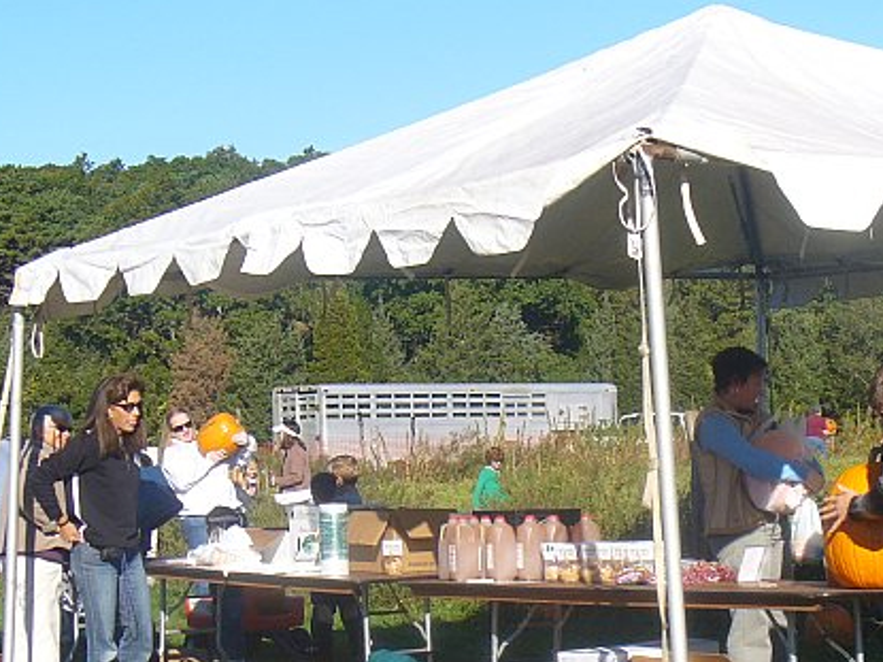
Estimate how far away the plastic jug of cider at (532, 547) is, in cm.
787.9
